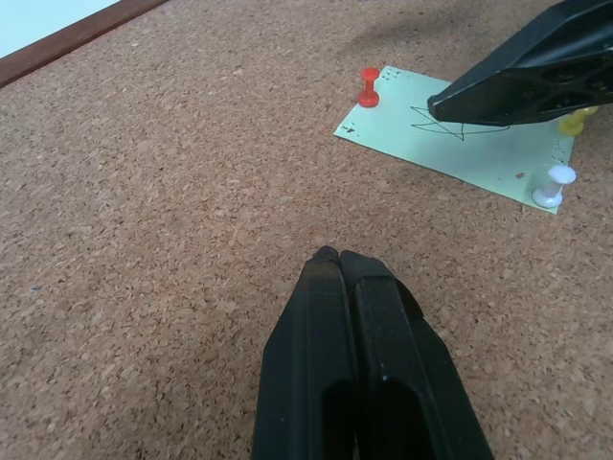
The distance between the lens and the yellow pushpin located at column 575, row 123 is 13.3 cm.
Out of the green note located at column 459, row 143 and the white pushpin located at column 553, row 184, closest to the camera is the white pushpin.
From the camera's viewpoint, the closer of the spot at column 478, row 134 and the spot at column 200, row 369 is the spot at column 200, row 369.
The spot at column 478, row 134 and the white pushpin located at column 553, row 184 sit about 3.5 cm from each other.
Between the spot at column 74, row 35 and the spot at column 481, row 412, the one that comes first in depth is the spot at column 481, row 412.
